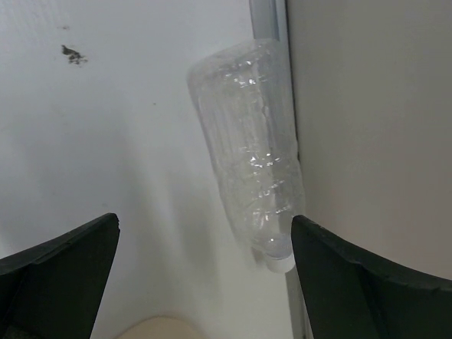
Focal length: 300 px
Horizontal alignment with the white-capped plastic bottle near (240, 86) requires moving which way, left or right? Right.
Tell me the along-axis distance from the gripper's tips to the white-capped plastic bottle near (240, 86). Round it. 0.15 m more.
